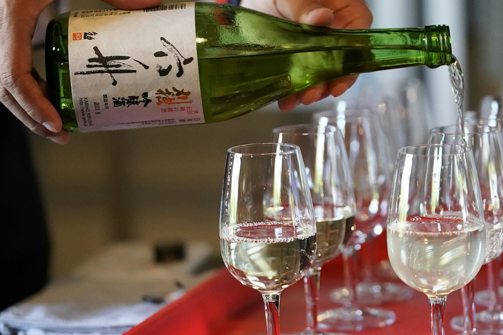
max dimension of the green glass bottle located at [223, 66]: 26.8 cm
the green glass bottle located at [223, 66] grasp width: 7.7 cm
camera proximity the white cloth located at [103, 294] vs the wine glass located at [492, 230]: The wine glass
